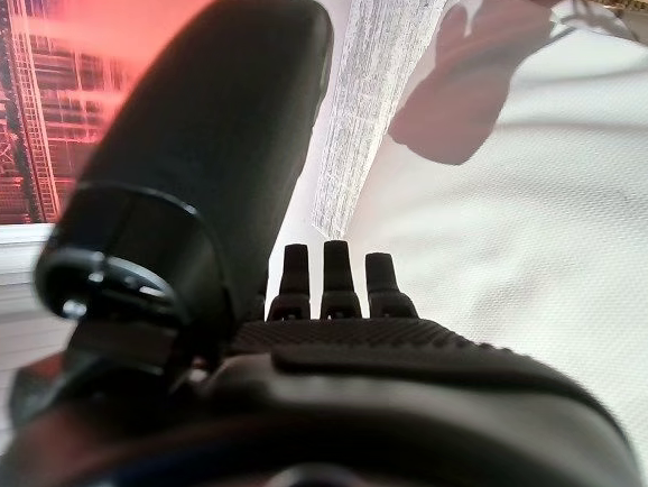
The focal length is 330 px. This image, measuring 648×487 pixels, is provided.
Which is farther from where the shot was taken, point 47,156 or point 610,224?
point 47,156

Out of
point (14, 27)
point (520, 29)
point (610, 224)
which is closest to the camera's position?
point (610, 224)

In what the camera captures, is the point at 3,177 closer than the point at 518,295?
No

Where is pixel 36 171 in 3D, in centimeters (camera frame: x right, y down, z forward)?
(-112.1, -28.2, 121.3)

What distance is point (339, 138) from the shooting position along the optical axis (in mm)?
1396

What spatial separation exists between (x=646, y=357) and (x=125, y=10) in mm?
1618

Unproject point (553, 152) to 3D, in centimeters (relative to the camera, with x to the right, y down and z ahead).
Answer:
(19.8, -8.0, 31.4)

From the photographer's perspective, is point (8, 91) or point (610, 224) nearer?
point (610, 224)

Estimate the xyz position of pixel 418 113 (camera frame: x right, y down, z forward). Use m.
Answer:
(0.121, -0.168, 0.447)

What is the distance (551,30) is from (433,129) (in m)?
0.15

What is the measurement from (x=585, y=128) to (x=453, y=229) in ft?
0.44

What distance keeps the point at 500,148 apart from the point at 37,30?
4.821 ft

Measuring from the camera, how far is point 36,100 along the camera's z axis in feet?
3.65

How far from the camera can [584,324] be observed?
0.27 m

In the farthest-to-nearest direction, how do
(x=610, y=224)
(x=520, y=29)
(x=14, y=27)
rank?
(x=14, y=27) > (x=520, y=29) > (x=610, y=224)

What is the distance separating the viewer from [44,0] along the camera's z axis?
1.01m

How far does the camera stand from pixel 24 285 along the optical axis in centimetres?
138.5

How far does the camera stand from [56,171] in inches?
49.59

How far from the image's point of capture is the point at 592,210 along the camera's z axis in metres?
0.28

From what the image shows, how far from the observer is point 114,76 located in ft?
4.08

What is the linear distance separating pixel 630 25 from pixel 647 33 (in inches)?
0.94

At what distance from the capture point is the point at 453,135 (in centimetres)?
39.5

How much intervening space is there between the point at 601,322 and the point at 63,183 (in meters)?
1.67
